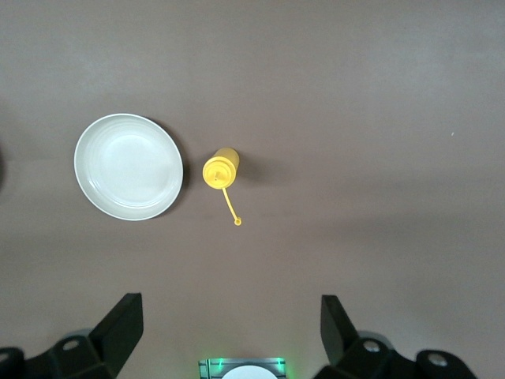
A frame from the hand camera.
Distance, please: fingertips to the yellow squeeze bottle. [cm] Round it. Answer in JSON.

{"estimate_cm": 28}

